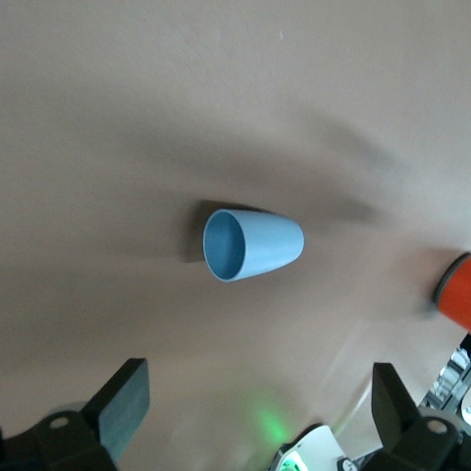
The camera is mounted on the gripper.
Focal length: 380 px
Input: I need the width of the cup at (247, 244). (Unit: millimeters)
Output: Approx. 70 mm.
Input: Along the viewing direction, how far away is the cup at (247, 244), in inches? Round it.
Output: Approx. 15 in.
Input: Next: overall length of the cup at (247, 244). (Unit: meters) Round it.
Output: Approx. 0.12 m.
